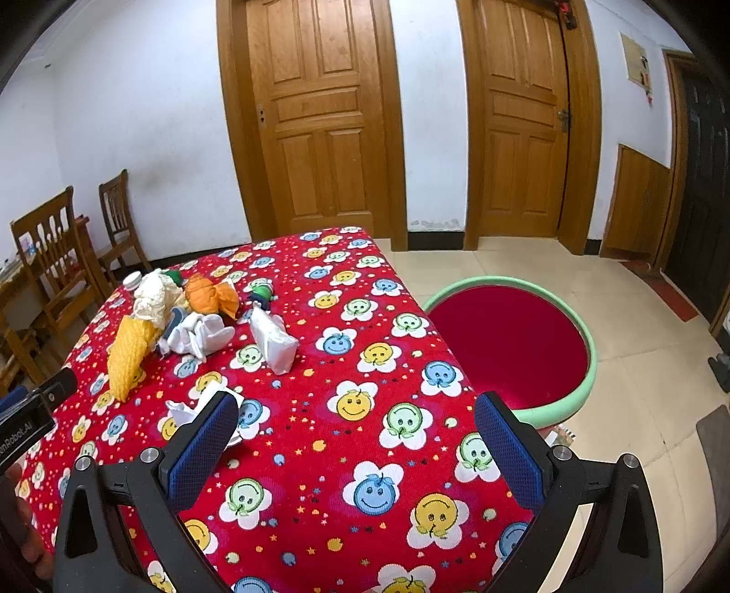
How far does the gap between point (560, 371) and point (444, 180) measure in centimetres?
136.7

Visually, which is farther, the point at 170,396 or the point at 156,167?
the point at 156,167

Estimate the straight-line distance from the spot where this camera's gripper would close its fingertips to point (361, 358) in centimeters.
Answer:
11.7

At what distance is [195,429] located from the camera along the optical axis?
0.08 m

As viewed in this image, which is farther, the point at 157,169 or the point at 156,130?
the point at 157,169

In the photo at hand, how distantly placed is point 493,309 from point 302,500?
36.9cm

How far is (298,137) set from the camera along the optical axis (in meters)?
1.47

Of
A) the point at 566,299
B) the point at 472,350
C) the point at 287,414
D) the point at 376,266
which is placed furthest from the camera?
the point at 566,299

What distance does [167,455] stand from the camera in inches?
2.42

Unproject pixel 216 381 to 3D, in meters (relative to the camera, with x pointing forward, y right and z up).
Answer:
(0.234, -0.133, -0.065)

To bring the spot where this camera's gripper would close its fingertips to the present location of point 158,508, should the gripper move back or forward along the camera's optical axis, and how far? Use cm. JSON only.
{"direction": "back", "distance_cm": 8.8}

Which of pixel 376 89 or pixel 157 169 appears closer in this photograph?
pixel 376 89

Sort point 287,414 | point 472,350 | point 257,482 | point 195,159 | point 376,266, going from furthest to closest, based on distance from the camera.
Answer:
point 195,159, point 472,350, point 376,266, point 287,414, point 257,482

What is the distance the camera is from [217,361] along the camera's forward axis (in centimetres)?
25.7

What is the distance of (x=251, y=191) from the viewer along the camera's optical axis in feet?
4.95

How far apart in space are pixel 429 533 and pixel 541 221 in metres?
2.20

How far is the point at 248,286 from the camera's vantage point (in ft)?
1.23

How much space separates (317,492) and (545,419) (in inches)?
7.72

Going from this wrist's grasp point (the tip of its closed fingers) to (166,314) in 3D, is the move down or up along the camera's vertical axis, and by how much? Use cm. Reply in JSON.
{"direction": "up", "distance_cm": 3.4}

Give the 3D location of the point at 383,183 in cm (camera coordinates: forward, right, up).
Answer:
(161.3, 15.5, 79.8)

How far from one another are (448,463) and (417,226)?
1.58 metres

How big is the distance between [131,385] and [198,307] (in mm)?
129

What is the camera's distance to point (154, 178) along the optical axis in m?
1.40

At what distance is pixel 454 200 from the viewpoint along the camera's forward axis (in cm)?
146.6

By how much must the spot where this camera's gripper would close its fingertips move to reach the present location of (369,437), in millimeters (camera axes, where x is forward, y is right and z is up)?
(54, 6, -51)

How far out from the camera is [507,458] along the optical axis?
0.07 m

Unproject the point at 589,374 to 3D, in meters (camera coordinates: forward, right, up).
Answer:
(0.211, 0.235, -0.064)
